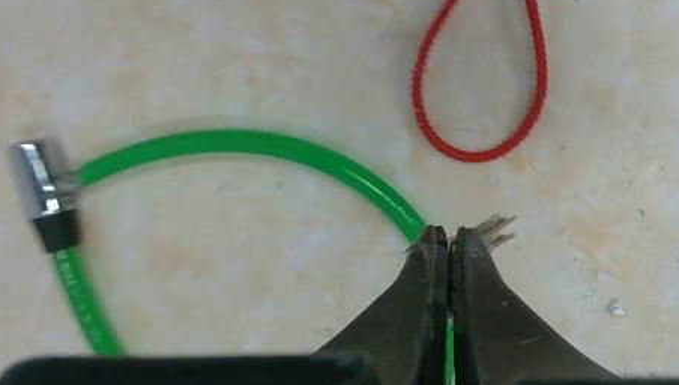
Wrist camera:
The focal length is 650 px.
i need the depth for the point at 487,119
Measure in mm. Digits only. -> 306
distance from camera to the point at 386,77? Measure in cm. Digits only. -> 31.9
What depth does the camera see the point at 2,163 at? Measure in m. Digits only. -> 0.389
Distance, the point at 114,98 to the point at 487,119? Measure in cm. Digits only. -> 19.7
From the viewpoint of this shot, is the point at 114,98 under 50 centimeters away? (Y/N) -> Y
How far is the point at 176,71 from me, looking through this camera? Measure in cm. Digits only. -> 35.2
